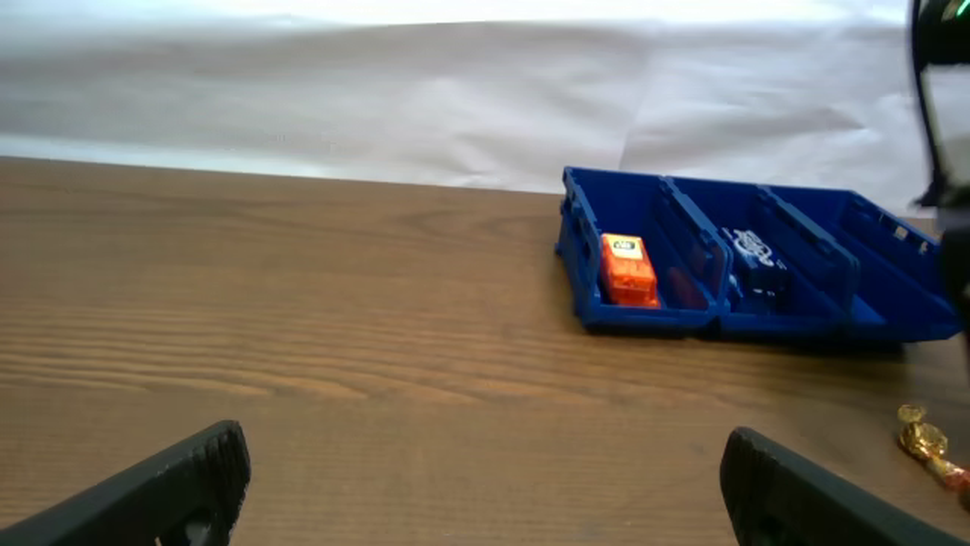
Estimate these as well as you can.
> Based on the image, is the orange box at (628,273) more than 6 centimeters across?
no
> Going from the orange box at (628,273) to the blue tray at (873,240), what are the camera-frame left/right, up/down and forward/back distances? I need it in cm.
24.5 centimeters right, 3.1 centimeters up and 5.5 centimeters forward
